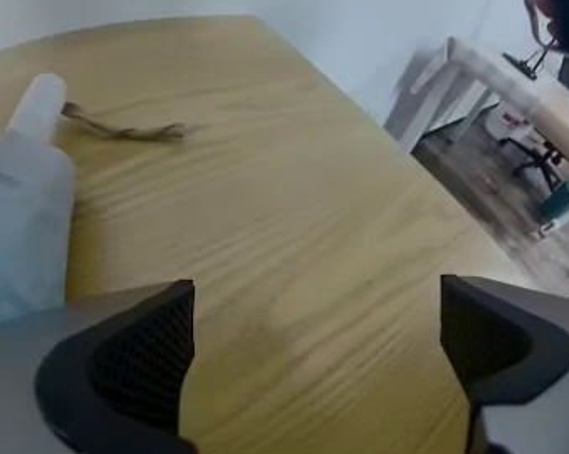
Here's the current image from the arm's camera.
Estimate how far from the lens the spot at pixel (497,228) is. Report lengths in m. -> I'd estimate 1.271 m.
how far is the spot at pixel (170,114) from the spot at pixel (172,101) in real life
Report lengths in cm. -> Roughly 2.0 cm in a straight line.
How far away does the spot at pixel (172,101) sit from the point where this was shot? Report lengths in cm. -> Maybe 20.9 cm.
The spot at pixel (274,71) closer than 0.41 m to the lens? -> yes
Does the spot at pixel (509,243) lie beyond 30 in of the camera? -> yes
